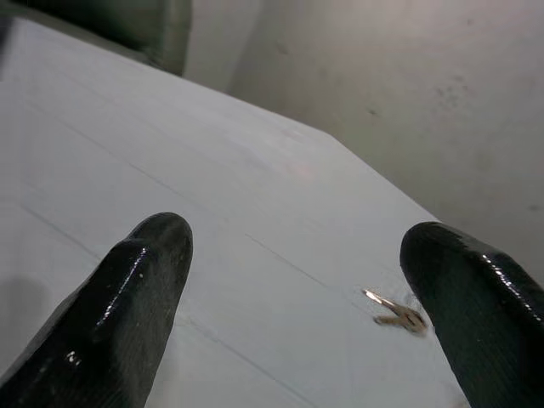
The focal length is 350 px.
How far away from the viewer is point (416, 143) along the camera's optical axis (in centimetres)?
97.3

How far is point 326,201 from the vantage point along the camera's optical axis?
18.48 inches

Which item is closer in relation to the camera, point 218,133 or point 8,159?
point 8,159

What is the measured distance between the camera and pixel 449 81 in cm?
92.9

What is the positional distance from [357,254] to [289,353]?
0.184 meters

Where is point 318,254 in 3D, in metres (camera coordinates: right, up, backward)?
(0.039, -0.045, -0.319)

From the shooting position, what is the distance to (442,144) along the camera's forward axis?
0.928m

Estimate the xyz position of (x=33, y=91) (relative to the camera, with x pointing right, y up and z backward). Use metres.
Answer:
(-0.242, 0.115, -0.336)

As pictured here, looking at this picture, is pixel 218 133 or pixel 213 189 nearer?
pixel 213 189

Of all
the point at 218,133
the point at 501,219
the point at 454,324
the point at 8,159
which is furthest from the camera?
the point at 501,219

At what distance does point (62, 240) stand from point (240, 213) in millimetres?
154

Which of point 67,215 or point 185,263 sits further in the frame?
point 67,215

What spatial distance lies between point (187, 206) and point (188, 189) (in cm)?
3.0

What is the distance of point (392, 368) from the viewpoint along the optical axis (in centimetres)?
23.0

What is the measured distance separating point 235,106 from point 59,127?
1.453 ft

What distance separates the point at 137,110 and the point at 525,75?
0.902 m

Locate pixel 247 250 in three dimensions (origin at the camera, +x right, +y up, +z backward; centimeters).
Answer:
(-2.2, -3.4, -27.0)

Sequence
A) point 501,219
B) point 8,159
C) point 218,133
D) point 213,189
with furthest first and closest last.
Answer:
point 501,219 > point 218,133 > point 213,189 > point 8,159

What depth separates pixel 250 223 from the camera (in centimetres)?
31.0

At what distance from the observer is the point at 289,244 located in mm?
311

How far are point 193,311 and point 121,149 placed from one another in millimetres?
195

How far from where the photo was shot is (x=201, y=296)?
20.2 cm

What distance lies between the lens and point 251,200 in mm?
355
